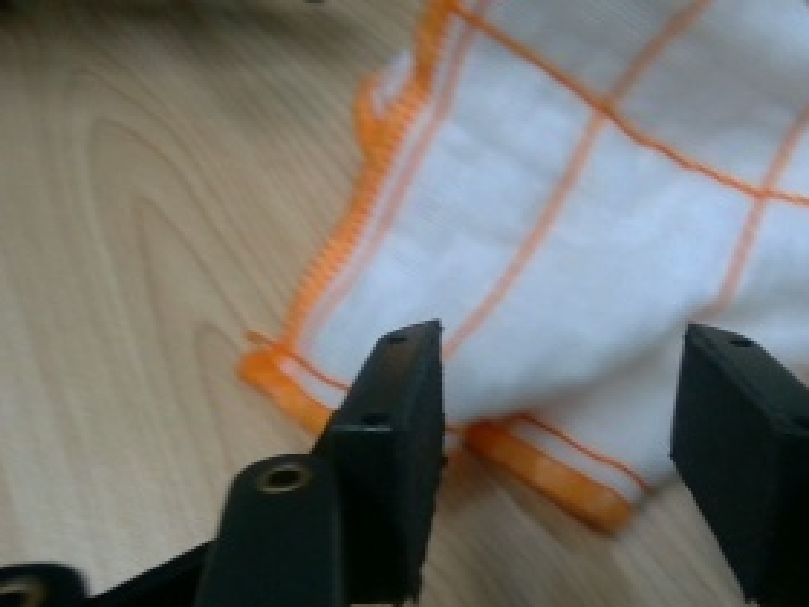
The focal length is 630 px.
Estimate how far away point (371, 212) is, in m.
0.145
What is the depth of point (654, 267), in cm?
13.6
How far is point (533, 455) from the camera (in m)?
0.131
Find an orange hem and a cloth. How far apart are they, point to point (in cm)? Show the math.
Orange hem: pixel (579, 495), depth ≈ 12.7 cm
Cloth: pixel (654, 166), depth ≈ 14.4 cm
Gap across the image ≈ 7.4 cm
Depth gap = 14.4 - 12.7 = 1.7 cm
Straight-line distance = √(gap across the image² + depth gap²) = √(7.4² + 1.7²) = 7.6 cm
